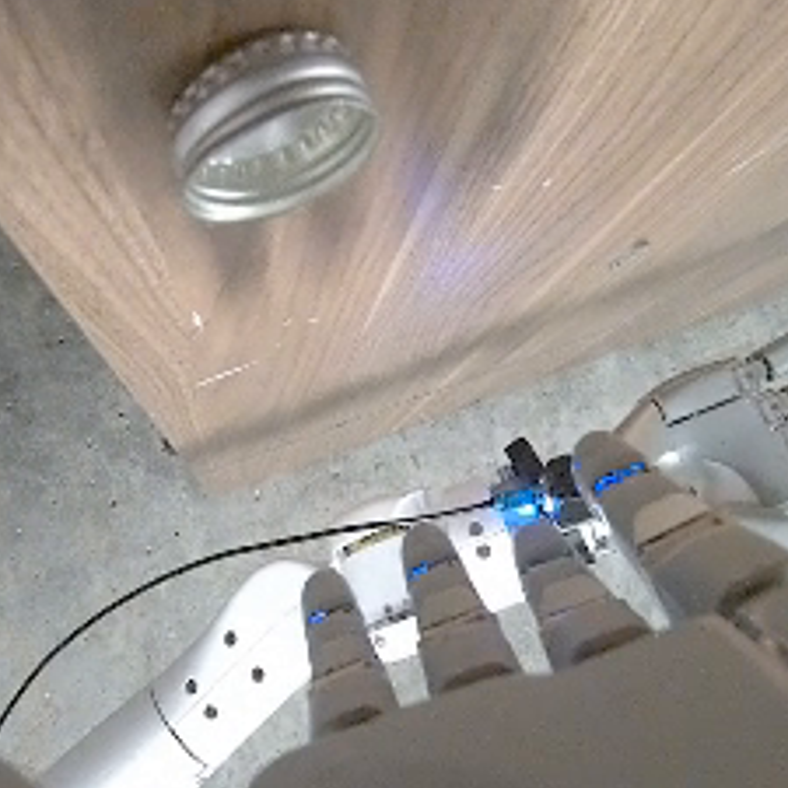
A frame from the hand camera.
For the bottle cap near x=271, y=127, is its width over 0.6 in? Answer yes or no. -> yes
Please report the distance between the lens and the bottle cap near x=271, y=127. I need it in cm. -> 12.9
